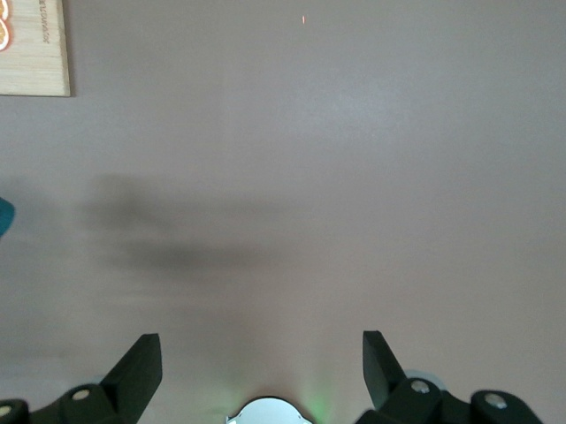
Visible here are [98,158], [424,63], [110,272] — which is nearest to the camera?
[424,63]

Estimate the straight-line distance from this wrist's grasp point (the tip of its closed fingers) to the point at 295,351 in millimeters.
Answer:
579

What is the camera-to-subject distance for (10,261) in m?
0.671

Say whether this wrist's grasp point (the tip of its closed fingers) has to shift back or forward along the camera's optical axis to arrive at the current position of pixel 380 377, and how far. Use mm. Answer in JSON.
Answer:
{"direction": "back", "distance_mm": 44}

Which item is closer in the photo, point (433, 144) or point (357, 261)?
point (433, 144)

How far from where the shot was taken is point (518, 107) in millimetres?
592

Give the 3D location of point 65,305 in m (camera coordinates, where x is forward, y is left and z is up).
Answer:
(0.689, 0.445, -0.187)

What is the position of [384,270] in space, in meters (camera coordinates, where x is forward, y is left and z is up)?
(0.658, -0.191, -0.111)

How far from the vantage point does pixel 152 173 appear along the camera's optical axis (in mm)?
631

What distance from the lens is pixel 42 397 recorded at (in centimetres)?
73.4

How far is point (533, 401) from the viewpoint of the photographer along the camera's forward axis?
70.7 centimetres

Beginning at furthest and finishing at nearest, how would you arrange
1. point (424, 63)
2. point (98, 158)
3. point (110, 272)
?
1. point (110, 272)
2. point (98, 158)
3. point (424, 63)

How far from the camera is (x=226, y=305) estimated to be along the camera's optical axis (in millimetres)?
680

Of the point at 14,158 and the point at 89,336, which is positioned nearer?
the point at 14,158

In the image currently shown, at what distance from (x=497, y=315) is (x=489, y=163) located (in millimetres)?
303

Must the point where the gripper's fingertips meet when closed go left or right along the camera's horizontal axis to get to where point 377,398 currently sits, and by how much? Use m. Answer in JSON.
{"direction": "right", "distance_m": 0.045}

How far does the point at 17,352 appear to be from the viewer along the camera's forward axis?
71.4 cm

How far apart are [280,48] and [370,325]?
1.796 ft

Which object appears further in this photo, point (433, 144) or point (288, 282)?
point (288, 282)

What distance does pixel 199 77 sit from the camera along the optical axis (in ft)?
1.952

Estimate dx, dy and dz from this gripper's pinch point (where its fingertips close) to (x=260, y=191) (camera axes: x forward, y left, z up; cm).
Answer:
(46.9, 3.5, 10.1)

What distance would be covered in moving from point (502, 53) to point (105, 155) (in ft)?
2.364

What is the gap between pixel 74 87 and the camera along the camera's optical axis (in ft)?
1.979

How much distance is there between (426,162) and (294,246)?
28.8 cm

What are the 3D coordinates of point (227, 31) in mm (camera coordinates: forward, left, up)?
(579, 98, 311)

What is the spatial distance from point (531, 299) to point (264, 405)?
0.576 m

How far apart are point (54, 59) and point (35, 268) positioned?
0.397m
